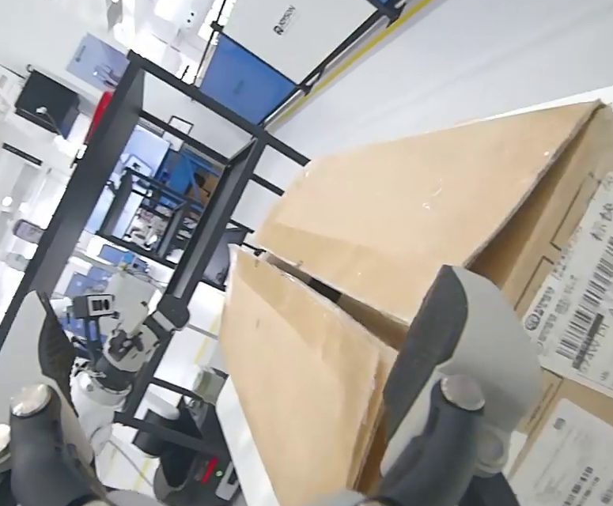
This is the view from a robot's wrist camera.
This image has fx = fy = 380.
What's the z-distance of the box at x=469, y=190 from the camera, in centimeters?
20.1 centimeters
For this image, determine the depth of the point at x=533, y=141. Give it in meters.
0.182 meters
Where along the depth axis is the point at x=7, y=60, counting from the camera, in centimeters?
277.0 centimeters
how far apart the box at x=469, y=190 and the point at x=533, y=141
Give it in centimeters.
3.4 centimeters
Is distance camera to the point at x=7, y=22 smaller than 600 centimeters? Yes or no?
yes
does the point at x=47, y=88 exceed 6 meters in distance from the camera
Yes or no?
no
